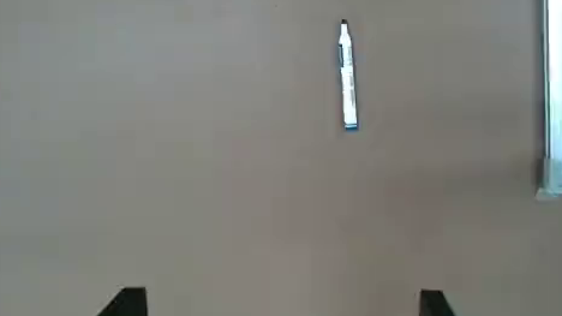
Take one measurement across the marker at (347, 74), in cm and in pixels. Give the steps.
True span ≈ 13.6 cm
Opposite edges: (343, 19), (351, 130)
Span in the image = √((351 − 343)² + (130 − 19)²) = 111 px
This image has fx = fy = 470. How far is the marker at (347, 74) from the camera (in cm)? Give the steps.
Distance from the camera = focal length × true span / span in the image = 470 × 13.6 / 111 = 57.6 cm
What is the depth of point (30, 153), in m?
0.627
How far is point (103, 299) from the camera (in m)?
0.654
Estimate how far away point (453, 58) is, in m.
0.573
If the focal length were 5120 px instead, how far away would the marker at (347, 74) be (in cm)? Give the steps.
Distance from the camera = focal length × true span / span in the image = 5120 × 13.6 / 111 = 627.3 cm
